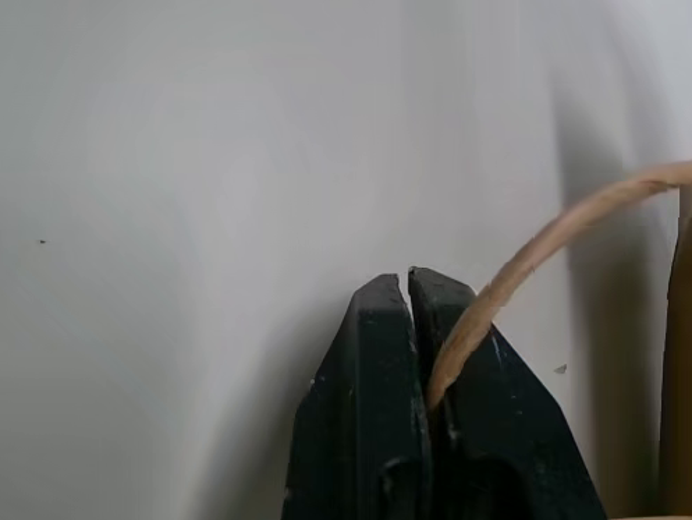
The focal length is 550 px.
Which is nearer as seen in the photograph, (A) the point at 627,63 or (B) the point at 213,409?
(B) the point at 213,409

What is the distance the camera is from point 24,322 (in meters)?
0.073

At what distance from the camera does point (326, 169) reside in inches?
4.26

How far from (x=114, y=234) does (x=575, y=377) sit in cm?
11.2

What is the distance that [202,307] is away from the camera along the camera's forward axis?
87 millimetres

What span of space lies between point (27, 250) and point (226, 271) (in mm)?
29

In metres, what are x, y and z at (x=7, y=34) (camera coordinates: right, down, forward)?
(-0.049, -0.033, 0.077)

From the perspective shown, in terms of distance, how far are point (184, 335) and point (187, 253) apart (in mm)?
13

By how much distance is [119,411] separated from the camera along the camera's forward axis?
77 mm

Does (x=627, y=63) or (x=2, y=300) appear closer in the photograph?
(x=2, y=300)

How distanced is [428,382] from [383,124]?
0.229ft

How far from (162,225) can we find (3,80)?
3.0 cm

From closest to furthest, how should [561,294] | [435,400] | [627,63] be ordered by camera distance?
1. [435,400]
2. [561,294]
3. [627,63]

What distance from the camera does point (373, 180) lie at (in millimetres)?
116

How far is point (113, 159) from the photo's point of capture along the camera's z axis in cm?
8.3

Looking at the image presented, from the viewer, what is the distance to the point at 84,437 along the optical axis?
2.91 inches

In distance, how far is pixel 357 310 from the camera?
0.079 metres

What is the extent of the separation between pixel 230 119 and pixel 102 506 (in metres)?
0.064

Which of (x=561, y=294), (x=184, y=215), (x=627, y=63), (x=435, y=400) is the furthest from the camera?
(x=627, y=63)

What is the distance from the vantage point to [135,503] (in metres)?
0.075

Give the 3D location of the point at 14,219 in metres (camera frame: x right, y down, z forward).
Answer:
(-0.045, -0.006, 0.074)

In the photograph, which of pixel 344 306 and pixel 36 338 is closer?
pixel 36 338

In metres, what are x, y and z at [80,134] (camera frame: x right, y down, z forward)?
(-0.040, -0.019, 0.081)
